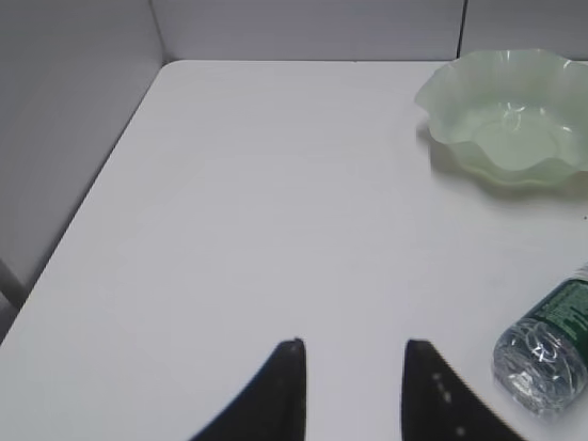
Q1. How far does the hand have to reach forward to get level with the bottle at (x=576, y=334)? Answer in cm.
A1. 19.8

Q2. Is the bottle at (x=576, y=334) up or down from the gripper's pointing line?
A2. down

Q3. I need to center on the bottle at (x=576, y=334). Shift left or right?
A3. right

